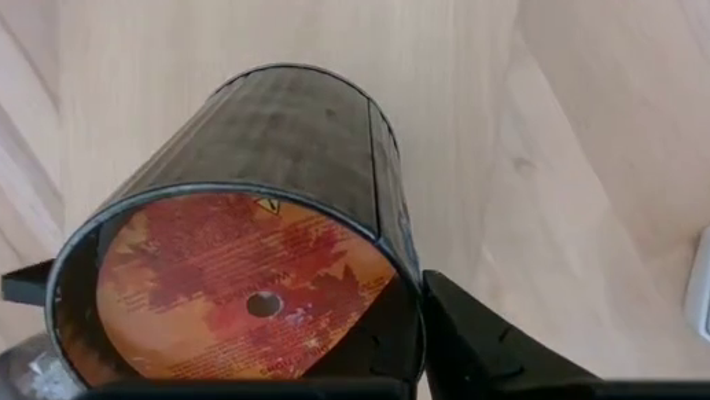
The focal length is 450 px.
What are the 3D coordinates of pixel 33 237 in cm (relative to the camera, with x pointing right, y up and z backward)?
(-28.3, -3.3, -39.6)

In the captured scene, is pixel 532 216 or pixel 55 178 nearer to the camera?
pixel 532 216

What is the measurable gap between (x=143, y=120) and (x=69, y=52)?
0.149 ft

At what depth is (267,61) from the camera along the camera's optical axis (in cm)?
19.2

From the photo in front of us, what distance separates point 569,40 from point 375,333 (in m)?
0.31

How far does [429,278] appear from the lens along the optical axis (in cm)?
9.9

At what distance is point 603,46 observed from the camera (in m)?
0.30

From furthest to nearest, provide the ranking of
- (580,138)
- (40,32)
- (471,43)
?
(40,32) > (580,138) > (471,43)

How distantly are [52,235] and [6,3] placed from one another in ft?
0.62

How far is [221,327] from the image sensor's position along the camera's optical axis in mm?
119

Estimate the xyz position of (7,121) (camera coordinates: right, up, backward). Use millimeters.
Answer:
(-292, 66, -382)

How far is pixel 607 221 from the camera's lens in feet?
1.05

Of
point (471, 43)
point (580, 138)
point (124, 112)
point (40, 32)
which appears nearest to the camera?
point (471, 43)

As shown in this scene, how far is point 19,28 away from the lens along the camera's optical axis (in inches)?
14.43

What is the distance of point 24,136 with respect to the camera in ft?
1.25

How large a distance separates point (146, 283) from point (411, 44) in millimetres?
133

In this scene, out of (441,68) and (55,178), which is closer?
(441,68)

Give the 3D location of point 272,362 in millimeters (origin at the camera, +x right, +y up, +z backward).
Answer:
(-22, -44, -120)

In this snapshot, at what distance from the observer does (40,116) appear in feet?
1.24

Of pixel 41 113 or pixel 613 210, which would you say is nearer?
pixel 613 210

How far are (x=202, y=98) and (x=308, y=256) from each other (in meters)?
0.12

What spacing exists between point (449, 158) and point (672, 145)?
221 millimetres

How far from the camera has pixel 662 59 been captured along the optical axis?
0.30 metres
